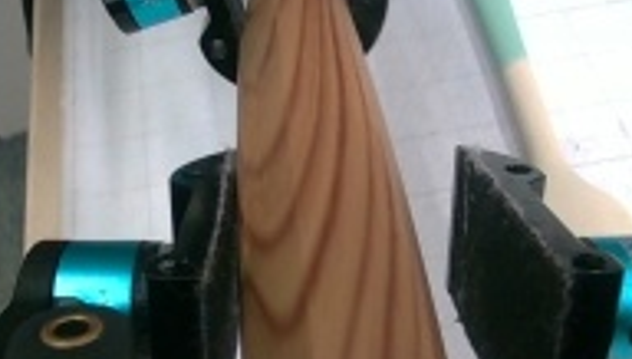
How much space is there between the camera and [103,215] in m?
0.213

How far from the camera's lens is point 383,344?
6.8 cm

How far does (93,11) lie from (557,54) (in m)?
0.163

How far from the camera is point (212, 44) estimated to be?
13.5cm

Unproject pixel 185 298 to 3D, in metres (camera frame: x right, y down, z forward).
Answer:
(-0.012, 0.011, 0.067)

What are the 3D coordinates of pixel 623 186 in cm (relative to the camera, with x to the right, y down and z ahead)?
(8.7, 0.2, 20.7)

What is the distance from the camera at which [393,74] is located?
23.4cm

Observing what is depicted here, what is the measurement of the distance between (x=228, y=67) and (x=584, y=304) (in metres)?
0.085

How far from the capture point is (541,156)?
20.9 cm

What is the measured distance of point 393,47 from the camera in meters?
0.240

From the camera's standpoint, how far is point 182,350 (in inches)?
2.71

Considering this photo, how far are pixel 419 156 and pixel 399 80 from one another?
3.0 centimetres

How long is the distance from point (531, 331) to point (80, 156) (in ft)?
0.584

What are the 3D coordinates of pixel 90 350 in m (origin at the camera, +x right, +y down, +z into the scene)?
(-0.020, 0.015, 0.063)

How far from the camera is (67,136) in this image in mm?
230

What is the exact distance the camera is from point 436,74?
23.3 centimetres
